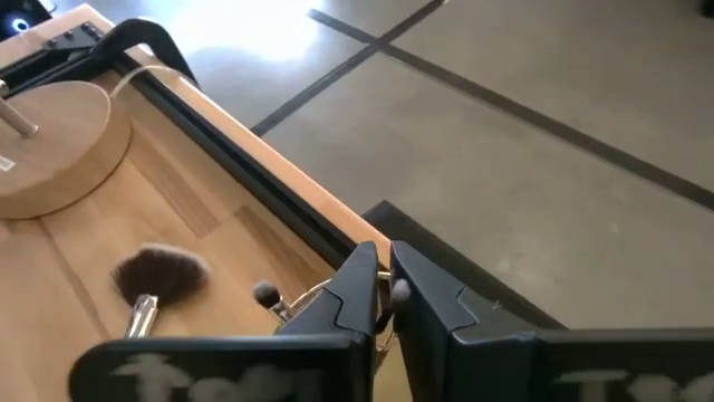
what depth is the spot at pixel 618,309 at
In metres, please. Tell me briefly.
1.014m.
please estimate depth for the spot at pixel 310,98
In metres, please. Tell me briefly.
Roughly 1.641m from the viewpoint.
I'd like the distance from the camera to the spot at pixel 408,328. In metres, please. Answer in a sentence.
It's 0.084m away.
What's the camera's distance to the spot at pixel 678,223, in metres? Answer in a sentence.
That's 1.132m.
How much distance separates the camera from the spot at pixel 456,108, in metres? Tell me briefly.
Somewhere near 1.508m.
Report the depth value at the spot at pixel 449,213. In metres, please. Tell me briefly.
Somewhere near 1.247m.
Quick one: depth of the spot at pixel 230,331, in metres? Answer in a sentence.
Its depth is about 0.234m.
